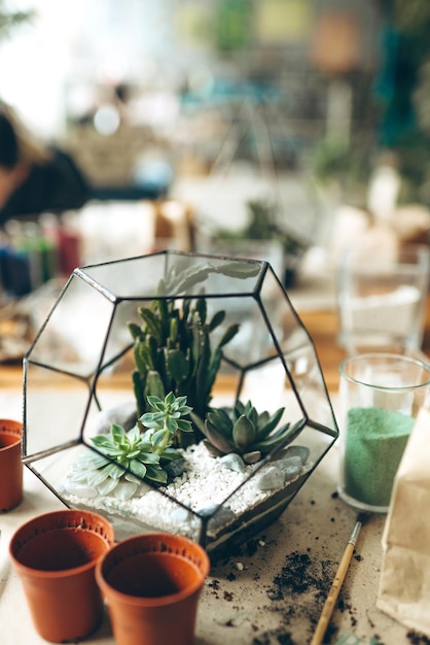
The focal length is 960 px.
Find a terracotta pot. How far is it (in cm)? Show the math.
Position in the image: (62, 571)
Edge pixels: (62, 510), (62, 641)
Size in the image = 641 - 510 = 131 px
Real size ~ 7.2 cm
Distance from the camera = focal length * real size / size in the image = 960 * 7.2 / 131 = 52.8 cm
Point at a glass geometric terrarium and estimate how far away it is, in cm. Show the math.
Position in the image: (192, 365)
Edge pixels: (29, 352), (331, 445)
Size in the image = sqrt((331 - 29)**2 + (445 - 352)**2) = 316 px
Real size ~ 20.7 cm
Distance from the camera = focal length * real size / size in the image = 960 * 20.7 / 316 = 62.9 cm
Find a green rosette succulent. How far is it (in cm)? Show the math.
Position in the image: (135, 450)
Edge pixels: (90, 486), (190, 407)
Size in the image = sqrt((190 - 90)**2 + (486 - 407)**2) = 127 px
Real size ~ 7.8 cm
Distance from the camera = focal length * real size / size in the image = 960 * 7.8 / 127 = 59.0 cm
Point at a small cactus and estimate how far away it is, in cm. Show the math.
Position in the image: (182, 339)
Edge pixels: (143, 413), (207, 265)
Size in the image = sqrt((207 - 143)**2 + (413 - 265)**2) = 161 px
Real size ~ 10.6 cm
Distance from the camera = focal length * real size / size in the image = 960 * 10.6 / 161 = 63.2 cm
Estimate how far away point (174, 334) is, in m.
0.622
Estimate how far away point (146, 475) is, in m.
0.583
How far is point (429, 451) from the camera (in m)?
0.523
